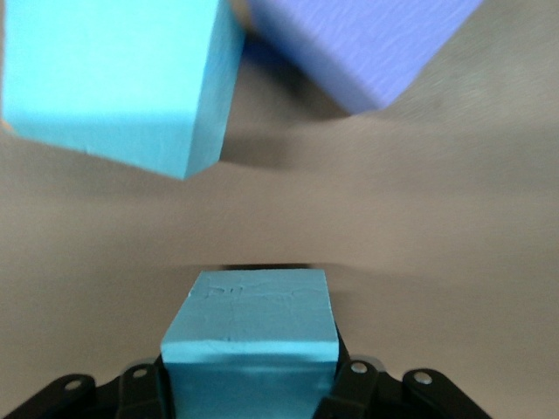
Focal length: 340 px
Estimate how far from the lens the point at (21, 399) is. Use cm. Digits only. 20.4
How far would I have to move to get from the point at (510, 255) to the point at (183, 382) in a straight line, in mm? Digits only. 166
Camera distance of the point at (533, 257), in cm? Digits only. 17.2
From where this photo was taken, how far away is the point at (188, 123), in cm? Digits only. 10.4
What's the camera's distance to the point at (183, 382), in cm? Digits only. 11.4
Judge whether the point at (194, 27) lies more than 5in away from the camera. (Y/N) N
